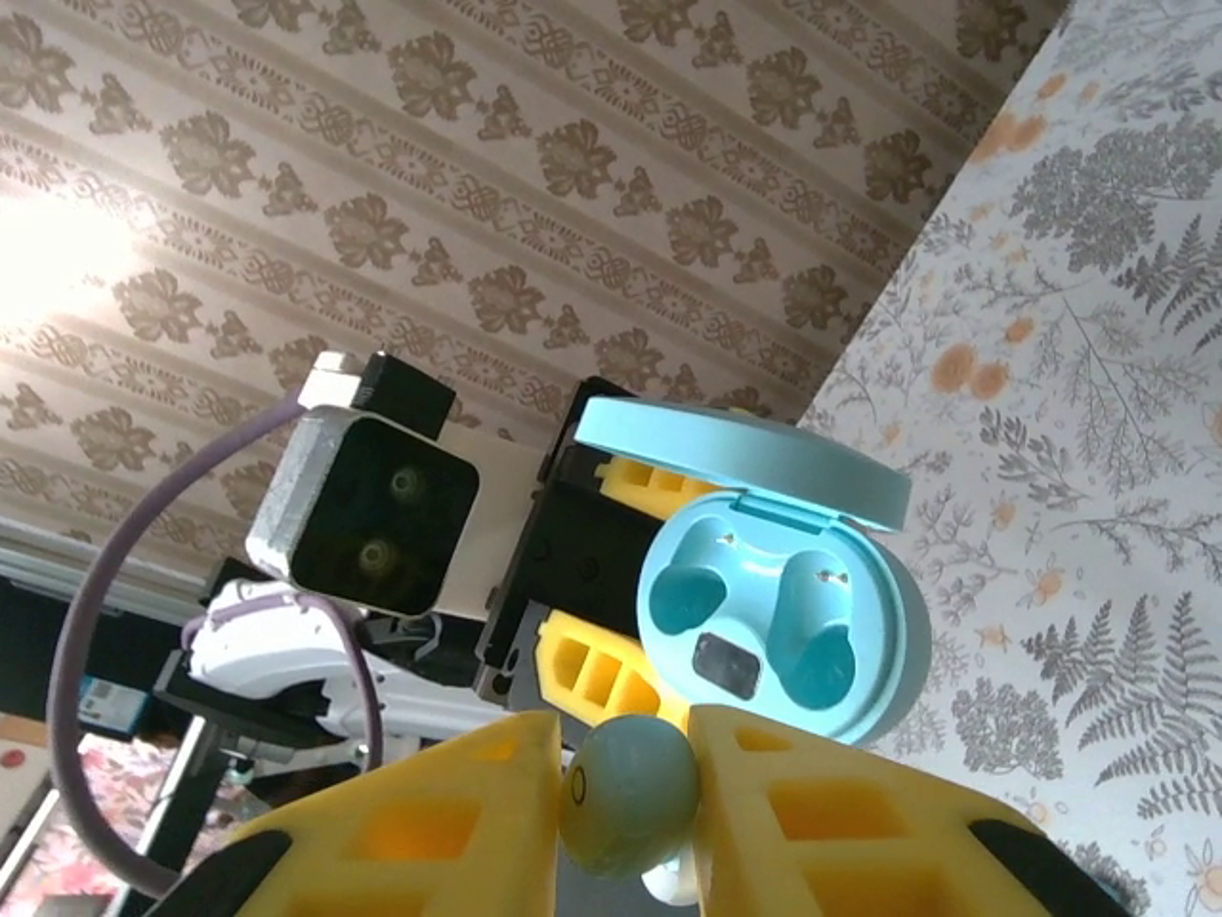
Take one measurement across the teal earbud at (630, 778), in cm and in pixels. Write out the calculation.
Real size ≈ 1.6 cm
Edge pixels: (630, 717), (630, 875)
Size in the image = 875 - 717 = 158 px
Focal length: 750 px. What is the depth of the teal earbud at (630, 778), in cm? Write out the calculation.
Depth = focal length * real size / size in the image = 750 * 1.6 / 158 = 7.6 cm
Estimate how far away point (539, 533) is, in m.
0.20
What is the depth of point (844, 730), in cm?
11.4
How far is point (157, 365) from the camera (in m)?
0.68
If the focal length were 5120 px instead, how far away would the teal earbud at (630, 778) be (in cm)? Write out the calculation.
Depth = focal length * real size / size in the image = 5120 * 1.6 / 158 = 51.8 cm
